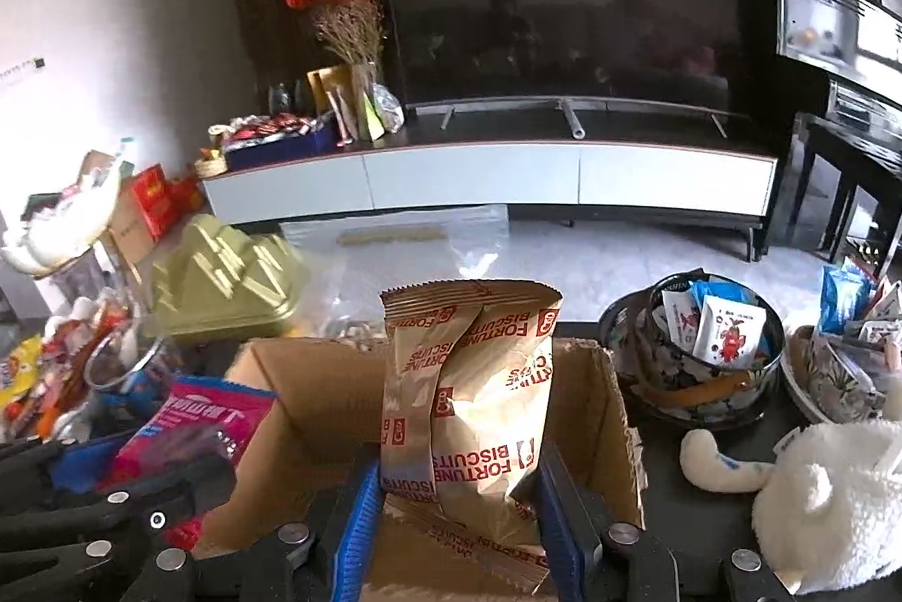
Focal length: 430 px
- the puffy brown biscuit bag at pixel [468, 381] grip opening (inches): 1.6
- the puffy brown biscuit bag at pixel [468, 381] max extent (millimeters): 66
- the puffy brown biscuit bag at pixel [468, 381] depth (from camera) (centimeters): 10.0
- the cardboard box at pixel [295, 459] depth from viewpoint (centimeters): 32.2
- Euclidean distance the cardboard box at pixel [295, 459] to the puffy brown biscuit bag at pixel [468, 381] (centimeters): 27.6
